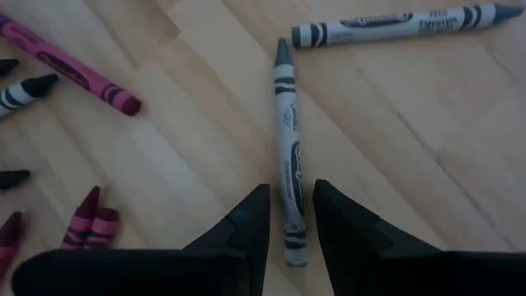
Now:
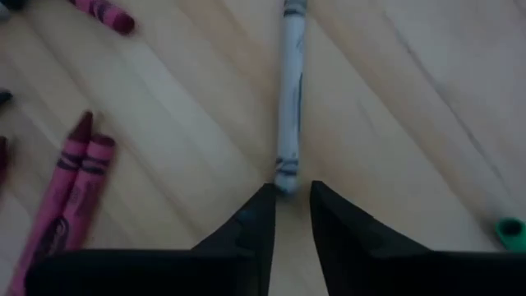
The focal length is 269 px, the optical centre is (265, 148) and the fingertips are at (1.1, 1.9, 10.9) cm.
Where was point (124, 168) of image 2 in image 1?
[127, 240]
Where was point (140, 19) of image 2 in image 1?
[146, 100]
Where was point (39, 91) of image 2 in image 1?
[53, 168]
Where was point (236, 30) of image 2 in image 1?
[232, 107]
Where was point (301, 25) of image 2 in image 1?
[292, 99]
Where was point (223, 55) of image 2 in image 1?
[221, 130]
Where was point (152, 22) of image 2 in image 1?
[157, 102]
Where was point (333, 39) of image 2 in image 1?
[325, 111]
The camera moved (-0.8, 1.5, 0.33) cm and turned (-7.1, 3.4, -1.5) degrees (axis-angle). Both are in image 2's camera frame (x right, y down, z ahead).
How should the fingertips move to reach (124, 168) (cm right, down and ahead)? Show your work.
Same point in image 1: (127, 240)
Lens distortion: small
With the camera's turn undone = (127, 240) rotated by (7.1, -3.4, 1.5) degrees = (109, 203)
Shift in y = 203 - 168 = 35 px
Pixels from centre = 203 - 148 = 55 px
Depth = (focal length * move down - pixels from centre * move ahead) / shift = (269 * 1.5 - 55 * 0.33) / 35 = (403.5 - 18.15) / 35 = 385.35 / 35 = 11.0 cm
Right of the camera = (x - centre x) * depth / focal length = (124 - 265) * 11.0 / 269 = -5.8 cm
Down from the camera = (y - centre y) * depth / focal length = (168 - 148) * 11.0 / 269 = 0.8 cm
Offset = (right, down, depth) - fingertips = (-5.8, 0.8, 11.0) - (1.1, 1.9, 10.9) = (-6.9, -1.1, 0.1) cm
Would the fingertips close on that exact spot? no
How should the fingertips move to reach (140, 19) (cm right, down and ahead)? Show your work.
Same point in image 1: (146, 100)
Lens distortion: small
With the camera's turn undone = (146, 100) rotated by (7.1, -3.4, 1.5) degrees = (124, 59)
Shift in y = 59 - 19 = 40 px
Pixels from centre = 59 - 148 = -89 px
Depth = (focal length * move down - pixels from centre * move ahead) / shift = (269 * 1.5 - (-89) * 0.33) / 40 = (403.5 - (-29.37)) / 40 = 432.87 / 40 = 10.8 cm
Right of the camera = (x - centre x) * depth / focal length = (140 - 265) * 10.8 / 269 = -5.0 cm
Down from the camera = (y - centre y) * depth / focal length = (19 - 148) * 10.8 / 269 = -5.2 cm
Offset = (right, down, depth) - fingertips = (-5.0, -5.2, 10.8) - (1.1, 1.9, 10.9) = (-6.1, -7.1, -0.1) cm
Would the fingertips close on that exact spot? no
